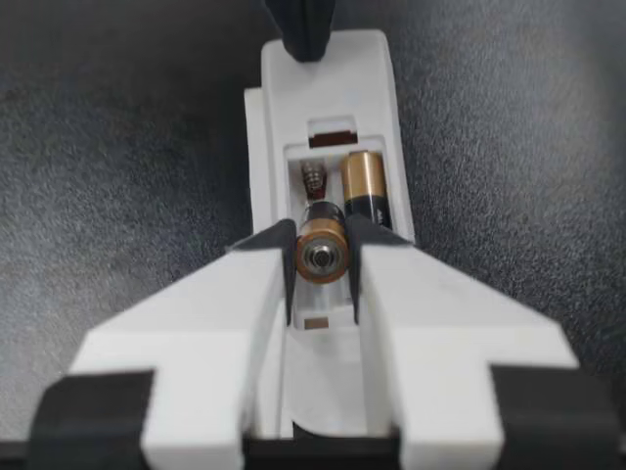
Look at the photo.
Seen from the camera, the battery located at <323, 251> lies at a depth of 0.125 m.
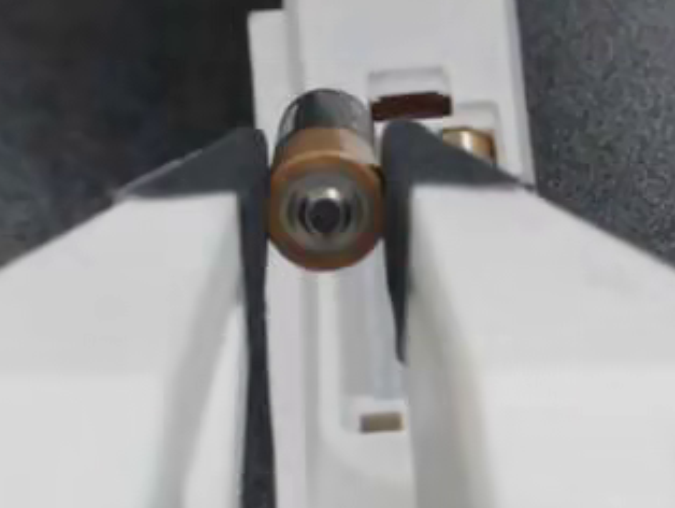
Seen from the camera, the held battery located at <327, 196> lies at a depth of 0.122 m.
